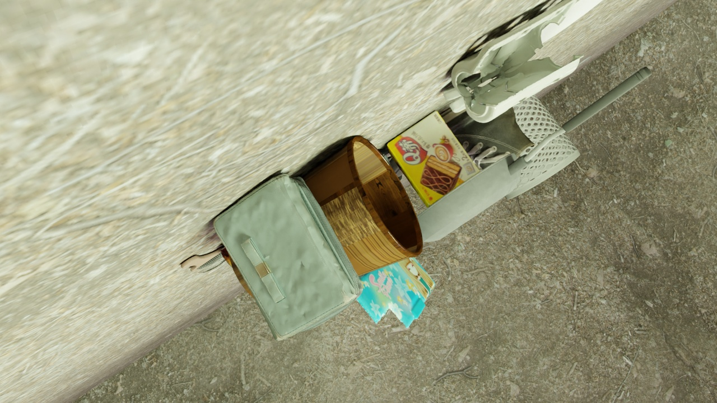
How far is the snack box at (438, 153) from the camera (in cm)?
71.1
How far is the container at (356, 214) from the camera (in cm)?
53.5
